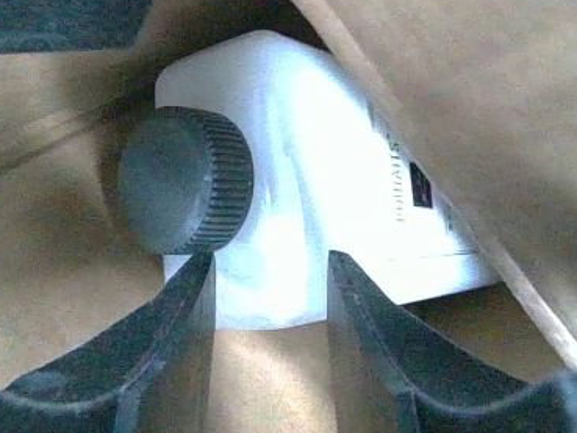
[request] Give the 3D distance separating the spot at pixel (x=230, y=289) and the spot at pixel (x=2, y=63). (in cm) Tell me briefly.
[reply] Just about 6.5cm.
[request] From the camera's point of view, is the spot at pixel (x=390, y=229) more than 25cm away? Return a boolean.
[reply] False
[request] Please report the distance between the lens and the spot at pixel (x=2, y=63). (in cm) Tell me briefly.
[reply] Somewhere near 11.9cm.
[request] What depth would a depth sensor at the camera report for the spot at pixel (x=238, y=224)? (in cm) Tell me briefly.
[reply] Maybe 12.7cm.
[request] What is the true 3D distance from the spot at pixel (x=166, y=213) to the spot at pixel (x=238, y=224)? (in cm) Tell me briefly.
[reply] The distance is about 1.5cm.
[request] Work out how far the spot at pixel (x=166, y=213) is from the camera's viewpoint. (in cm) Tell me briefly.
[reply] Roughly 12.3cm.
